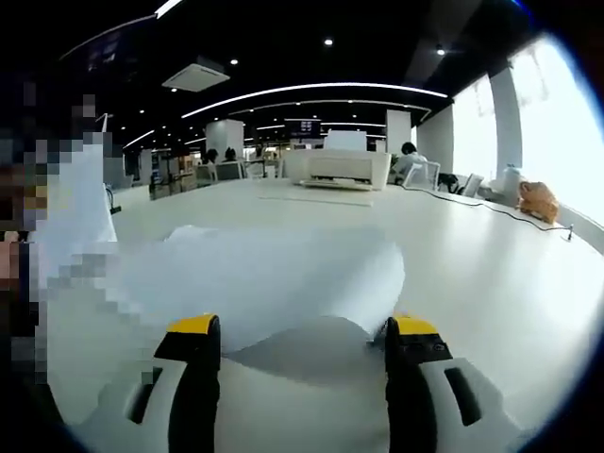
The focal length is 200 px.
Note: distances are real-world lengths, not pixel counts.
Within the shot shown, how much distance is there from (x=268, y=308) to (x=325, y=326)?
0.136 feet

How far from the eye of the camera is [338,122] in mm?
5344

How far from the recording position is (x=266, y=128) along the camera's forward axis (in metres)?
5.64

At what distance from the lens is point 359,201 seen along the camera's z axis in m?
0.50

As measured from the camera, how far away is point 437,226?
312mm

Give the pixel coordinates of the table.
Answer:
(491, 274)

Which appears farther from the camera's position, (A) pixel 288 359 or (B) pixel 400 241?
(B) pixel 400 241

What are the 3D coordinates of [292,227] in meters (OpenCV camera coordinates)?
(-0.015, -0.002, 0.300)

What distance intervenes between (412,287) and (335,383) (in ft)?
0.37

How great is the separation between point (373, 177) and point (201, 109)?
16.983ft

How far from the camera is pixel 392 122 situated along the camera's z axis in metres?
4.51

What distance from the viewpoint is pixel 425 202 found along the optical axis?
53.7cm

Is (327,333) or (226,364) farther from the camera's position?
(327,333)

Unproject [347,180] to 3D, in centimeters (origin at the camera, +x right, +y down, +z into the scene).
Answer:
(17.9, -19.2, 75.1)

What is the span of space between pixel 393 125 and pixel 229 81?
4287 millimetres

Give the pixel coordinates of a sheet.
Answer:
(283, 274)

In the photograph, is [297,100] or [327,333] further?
[297,100]

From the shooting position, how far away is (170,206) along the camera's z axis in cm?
48.9

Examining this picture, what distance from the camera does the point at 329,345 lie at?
101 mm
